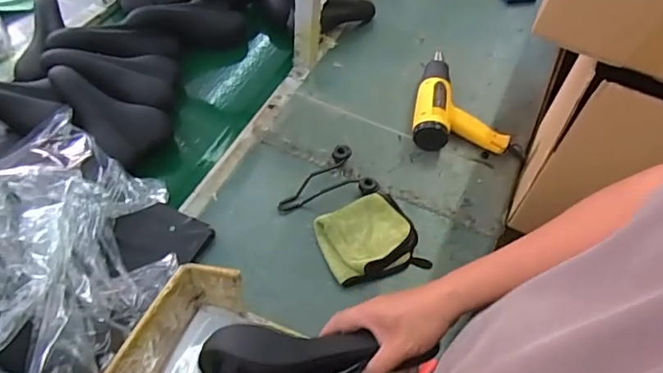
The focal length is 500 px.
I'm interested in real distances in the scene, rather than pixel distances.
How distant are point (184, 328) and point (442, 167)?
57.6 cm

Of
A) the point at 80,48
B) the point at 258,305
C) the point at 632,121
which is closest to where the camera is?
the point at 632,121

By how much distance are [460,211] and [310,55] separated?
0.481 meters

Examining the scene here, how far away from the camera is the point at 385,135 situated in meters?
1.044

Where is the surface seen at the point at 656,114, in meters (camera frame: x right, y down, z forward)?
(0.441, -0.098, 0.688)

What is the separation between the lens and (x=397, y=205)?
2.987 ft

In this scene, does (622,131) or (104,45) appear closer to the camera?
(622,131)

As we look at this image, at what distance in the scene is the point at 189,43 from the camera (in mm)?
1194

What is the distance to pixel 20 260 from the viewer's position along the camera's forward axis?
545mm

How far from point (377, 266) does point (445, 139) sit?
308 mm

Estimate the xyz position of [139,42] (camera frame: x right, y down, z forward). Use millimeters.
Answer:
(-424, -319, 1108)

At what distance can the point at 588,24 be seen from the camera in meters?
0.664

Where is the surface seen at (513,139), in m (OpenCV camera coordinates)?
(0.373, -0.097, 1.037)

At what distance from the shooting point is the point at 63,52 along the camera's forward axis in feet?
3.237

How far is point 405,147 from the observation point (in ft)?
3.366

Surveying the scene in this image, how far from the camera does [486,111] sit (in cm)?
115.0

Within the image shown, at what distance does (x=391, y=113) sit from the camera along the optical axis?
109.9cm

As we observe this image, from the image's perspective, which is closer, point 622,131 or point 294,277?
point 622,131

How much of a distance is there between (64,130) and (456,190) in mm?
728

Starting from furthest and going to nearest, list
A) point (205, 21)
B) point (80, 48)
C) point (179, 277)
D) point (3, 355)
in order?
point (205, 21)
point (80, 48)
point (179, 277)
point (3, 355)

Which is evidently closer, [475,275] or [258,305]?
[475,275]

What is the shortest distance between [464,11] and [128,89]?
851mm

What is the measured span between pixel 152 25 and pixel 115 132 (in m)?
0.292
